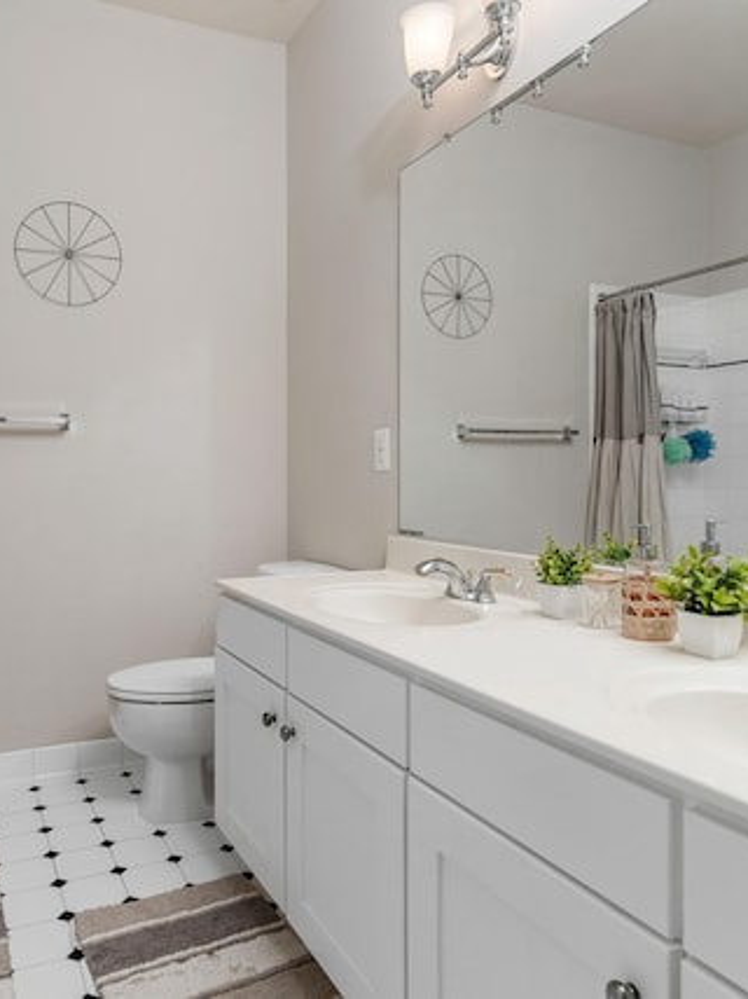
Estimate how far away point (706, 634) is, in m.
1.103
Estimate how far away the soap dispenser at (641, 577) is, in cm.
124.3
